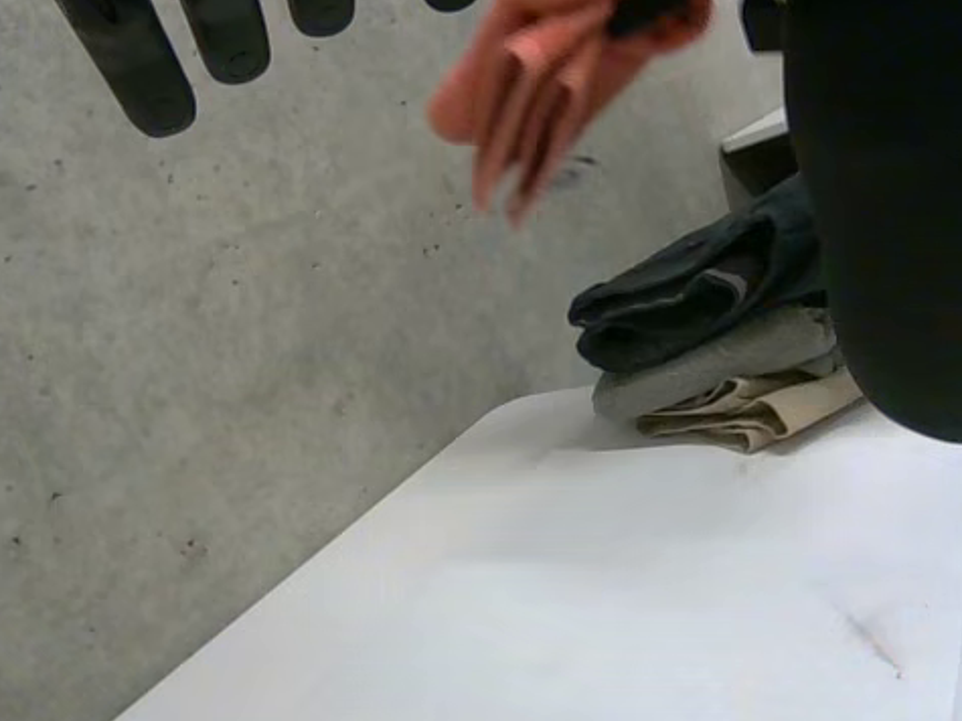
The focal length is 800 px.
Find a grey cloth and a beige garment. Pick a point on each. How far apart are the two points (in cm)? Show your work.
Grey cloth: at (784, 339), depth ≈ 55.8 cm
Beige garment: at (744, 414), depth ≈ 59.4 cm
Offset in the image plane ≈ 6.0 cm
Depth offset = 59.4 - 55.8 = 3.6 cm
Distance = sqrt(offset in the image plane^2 + depth offset^2) = sqrt(6.0^2 + 3.6^2) = 7.0 cm
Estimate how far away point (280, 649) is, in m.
0.59
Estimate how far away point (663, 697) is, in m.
0.38
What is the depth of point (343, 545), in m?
0.74
